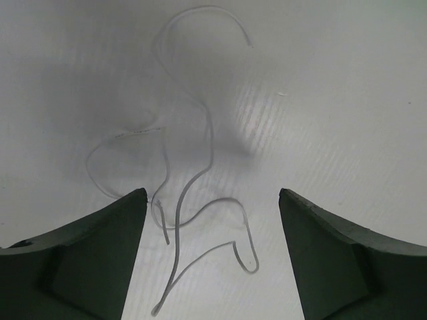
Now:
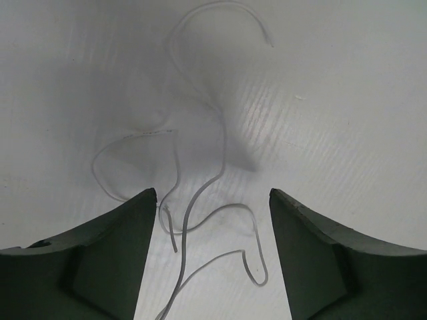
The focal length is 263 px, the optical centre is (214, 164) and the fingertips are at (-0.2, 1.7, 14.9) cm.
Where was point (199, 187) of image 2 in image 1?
[189, 182]
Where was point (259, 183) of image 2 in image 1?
[248, 176]
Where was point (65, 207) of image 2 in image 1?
[62, 204]
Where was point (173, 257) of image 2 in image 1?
[167, 251]
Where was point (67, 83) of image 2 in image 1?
[60, 87]
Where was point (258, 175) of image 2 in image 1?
[246, 169]
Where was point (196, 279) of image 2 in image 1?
[190, 273]
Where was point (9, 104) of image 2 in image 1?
[7, 107]
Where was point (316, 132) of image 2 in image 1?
[299, 126]
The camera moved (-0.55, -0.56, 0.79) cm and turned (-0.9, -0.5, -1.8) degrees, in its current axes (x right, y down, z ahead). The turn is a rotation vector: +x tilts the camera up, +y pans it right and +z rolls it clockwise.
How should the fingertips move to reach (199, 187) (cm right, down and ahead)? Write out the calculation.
Same point in image 1: (189, 182)
Lens distortion: small
With the camera's turn undone = (189, 182) rotated by (0.9, 0.5, 1.8) degrees = (191, 177)
Shift in y = 177 - 187 = -10 px
Pixels from centre = 177 - 164 = 13 px
Depth = (focal length * move down - pixels from centre * move ahead) / shift = (263 * (-0.56) - 13 * 0.79) / (-10) = (-147.28 - 10.27) / (-10) = -157.55 / (-10) = 15.8 cm
Right of the camera = (x - centre x) * depth / focal length = (199 - 214) * 15.8 / 263 = -0.9 cm
Down from the camera = (y - centre y) * depth / focal length = (187 - 164) * 15.8 / 263 = 1.4 cm
From the fingertips = (right, down, depth) - fingertips = (-0.9, 1.4, 15.8) - (-0.2, 1.7, 14.9) = (-0.7, -0.3, 0.9) cm
Between the fingers? maybe
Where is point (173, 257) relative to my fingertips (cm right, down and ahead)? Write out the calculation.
Same point in image 1: (167, 251)
Lens distortion: small
With the camera's turn undone = (167, 251) rotated by (0.9, 0.5, 1.8) degrees = (167, 245)
Shift in y = 245 - 257 = -12 px
Pixels from centre = 245 - 164 = 81 px
Depth = (focal length * move down - pixels from centre * move ahead) / shift = (263 * (-0.56) - 81 * 0.79) / (-12) = (-147.28 - 63.99) / (-12) = -211.27 / (-12) = 17.6 cm
Right of the camera = (x - centre x) * depth / focal length = (173 - 214) * 17.6 / 263 = -2.7 cm
Down from the camera = (y - centre y) * depth / focal length = (257 - 164) * 17.6 / 263 = 6.2 cm
From the fingertips = (right, down, depth) - fingertips = (-2.7, 6.2, 17.6) - (-0.2, 1.7, 14.9) = (-2.5, 4.5, 2.7) cm
Between the fingers? no
